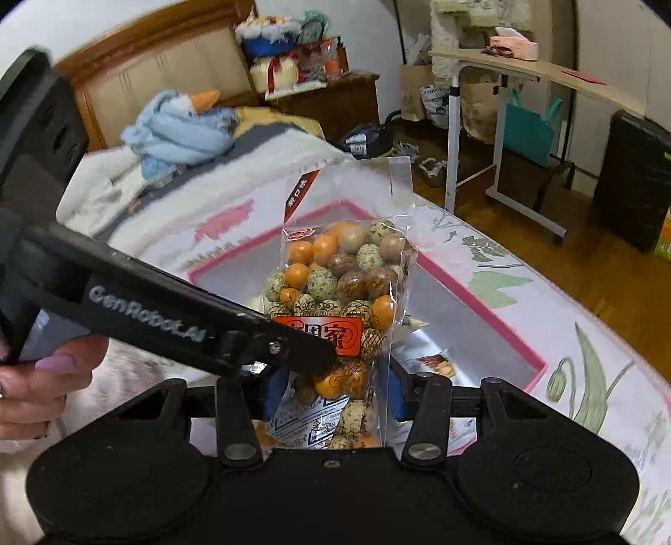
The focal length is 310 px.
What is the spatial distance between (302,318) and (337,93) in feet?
3.807

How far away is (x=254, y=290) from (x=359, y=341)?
26.3cm

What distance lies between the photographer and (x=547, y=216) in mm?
1049

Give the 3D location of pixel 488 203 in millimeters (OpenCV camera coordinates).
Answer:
(664, -367, 1143)

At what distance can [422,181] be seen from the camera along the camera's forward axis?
1320 millimetres

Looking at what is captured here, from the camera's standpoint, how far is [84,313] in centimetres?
6.4

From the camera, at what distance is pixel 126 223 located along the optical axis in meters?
0.692

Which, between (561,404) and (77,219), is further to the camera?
(77,219)

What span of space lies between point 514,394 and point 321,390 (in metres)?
0.086

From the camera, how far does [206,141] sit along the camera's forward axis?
793 millimetres

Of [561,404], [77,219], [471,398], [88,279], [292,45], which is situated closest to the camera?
[88,279]

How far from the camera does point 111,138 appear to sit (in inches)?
33.50

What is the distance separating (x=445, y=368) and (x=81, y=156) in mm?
321

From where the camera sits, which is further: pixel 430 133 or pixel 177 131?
pixel 430 133

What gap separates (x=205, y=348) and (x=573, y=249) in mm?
1293

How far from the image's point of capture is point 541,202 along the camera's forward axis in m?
1.018

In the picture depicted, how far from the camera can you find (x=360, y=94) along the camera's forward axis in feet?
3.522

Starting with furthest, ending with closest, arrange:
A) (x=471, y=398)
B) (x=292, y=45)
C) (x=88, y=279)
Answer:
(x=292, y=45) → (x=471, y=398) → (x=88, y=279)

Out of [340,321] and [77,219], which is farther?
[77,219]

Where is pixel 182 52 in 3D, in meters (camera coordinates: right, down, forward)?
(-0.561, -0.919, 0.837)

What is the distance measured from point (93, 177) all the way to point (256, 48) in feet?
2.508

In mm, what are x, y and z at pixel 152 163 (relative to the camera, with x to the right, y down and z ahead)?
(-528, -384, 775)

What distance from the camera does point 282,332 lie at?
117 millimetres
